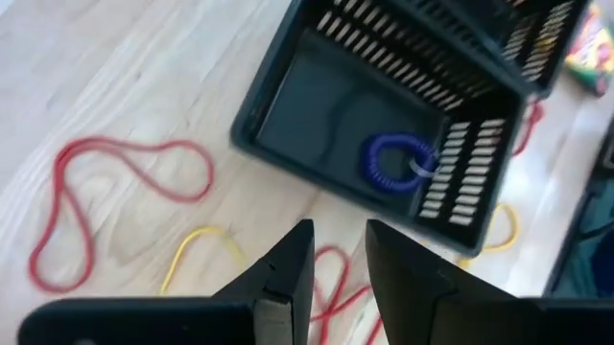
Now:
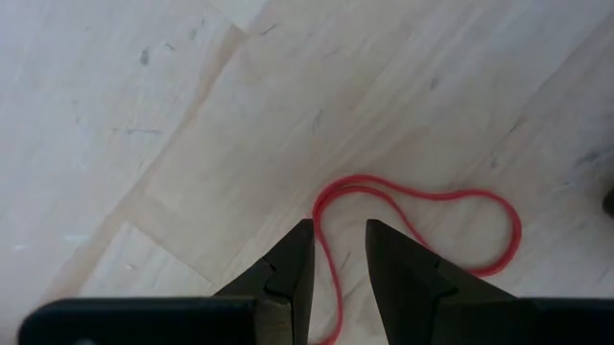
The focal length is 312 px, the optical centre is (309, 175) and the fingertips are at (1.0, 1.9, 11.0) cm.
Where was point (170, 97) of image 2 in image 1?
out of view
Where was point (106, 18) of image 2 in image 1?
out of view
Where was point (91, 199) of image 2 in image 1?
out of view
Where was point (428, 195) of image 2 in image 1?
[148, 148]
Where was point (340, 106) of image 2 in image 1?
[68, 90]
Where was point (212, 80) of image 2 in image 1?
out of view
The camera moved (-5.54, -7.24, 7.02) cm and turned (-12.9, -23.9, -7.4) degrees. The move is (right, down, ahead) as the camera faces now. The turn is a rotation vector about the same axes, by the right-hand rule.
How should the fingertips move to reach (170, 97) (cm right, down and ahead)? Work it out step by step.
In image 1: out of view, so can't triangulate
Depth by eye ≈ 12.3 cm
Right of the camera = (x − centre x) × depth / focal length = (170 − 309) × 12.3 / 312 = -5.5 cm
Down from the camera = (y − centre y) × depth / focal length = (97 − 175) × 12.3 / 312 = -3.1 cm
Offset = (right, down, depth) − fingertips = (-5.5, -3.1, 12.3) − (1.0, 1.9, 11.0) = (-6.5, -5.0, 1.3) cm
Is that point where the fingertips would close? no
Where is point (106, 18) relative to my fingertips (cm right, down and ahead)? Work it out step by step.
In image 1: out of view, so can't triangulate
Depth by eye ≈ 11.8 cm
Right of the camera = (x − centre x) × depth / focal length = (106 − 309) × 11.8 / 312 = -7.7 cm
Down from the camera = (y − centre y) × depth / focal length = (18 − 175) × 11.8 / 312 = -5.9 cm
Offset = (right, down, depth) − fingertips = (-7.7, -5.9, 11.8) − (1.0, 1.9, 11.0) = (-8.7, -7.8, 0.8) cm
Is that point where the fingertips would close? no
